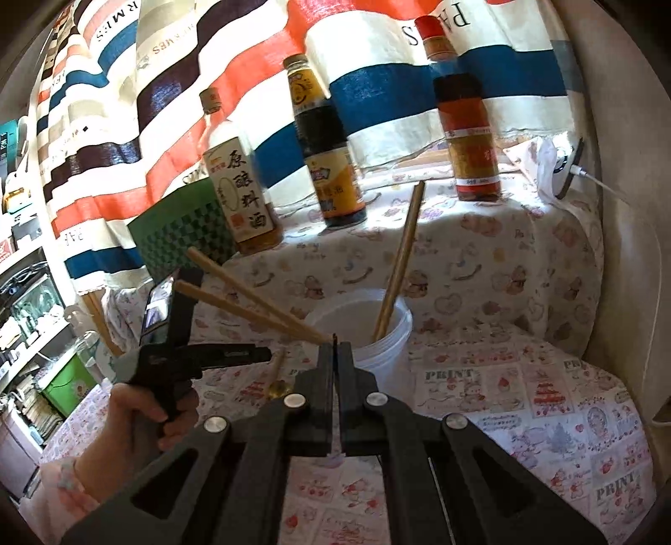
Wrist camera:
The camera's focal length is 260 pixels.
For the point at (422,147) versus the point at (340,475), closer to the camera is the point at (340,475).
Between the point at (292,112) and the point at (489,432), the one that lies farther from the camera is the point at (292,112).
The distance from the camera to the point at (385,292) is 24.9 cm.
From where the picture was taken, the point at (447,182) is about 32.7 cm away.
